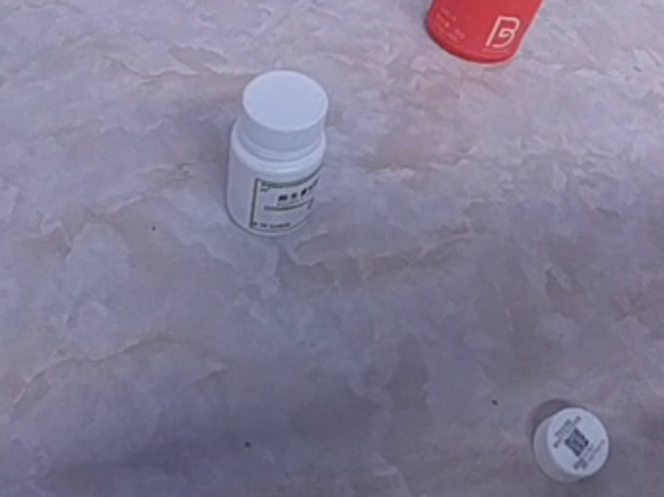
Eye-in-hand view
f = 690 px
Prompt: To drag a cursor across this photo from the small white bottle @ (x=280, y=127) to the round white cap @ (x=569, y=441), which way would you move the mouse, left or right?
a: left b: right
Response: b

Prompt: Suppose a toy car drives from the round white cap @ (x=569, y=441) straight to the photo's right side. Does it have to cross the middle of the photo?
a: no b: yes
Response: a

